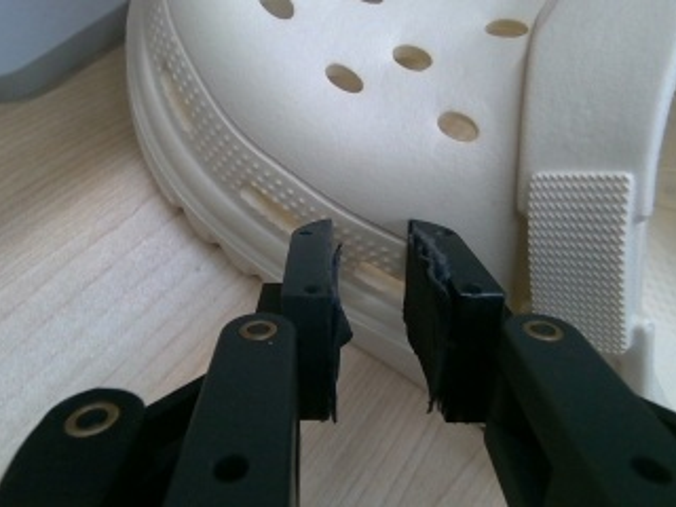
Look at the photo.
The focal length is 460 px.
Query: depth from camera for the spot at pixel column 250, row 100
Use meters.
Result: Approximately 0.107 m.
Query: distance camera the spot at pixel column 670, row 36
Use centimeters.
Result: Maybe 8.0 cm.
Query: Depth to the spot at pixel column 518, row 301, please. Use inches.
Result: About 3.5 in.
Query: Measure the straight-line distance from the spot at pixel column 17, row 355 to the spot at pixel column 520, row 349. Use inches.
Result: Estimated: 5.0 in.
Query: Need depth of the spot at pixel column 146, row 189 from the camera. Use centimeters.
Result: The spot at pixel column 146, row 189 sits about 14.5 cm away.
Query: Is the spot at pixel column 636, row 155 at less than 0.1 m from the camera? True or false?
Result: true
